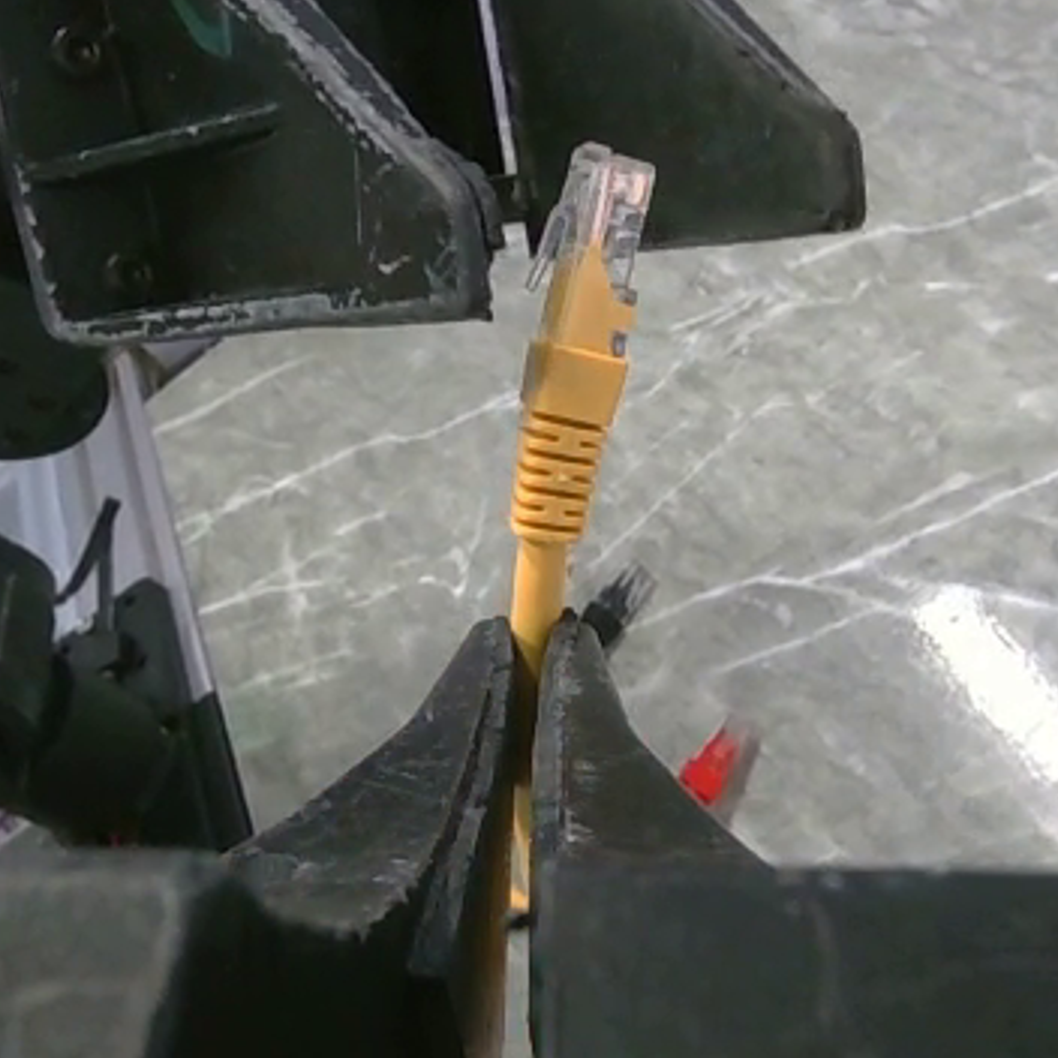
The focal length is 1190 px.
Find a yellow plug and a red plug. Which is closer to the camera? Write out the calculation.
Yellow plug: at (590, 241), depth ≈ 12.8 cm
Red plug: at (722, 767), depth ≈ 38.1 cm
Compare the depths: 12.8 < 38.1
Closer: yellow plug
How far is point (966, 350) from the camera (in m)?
0.424
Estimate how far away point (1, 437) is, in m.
0.289
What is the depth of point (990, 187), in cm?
45.8
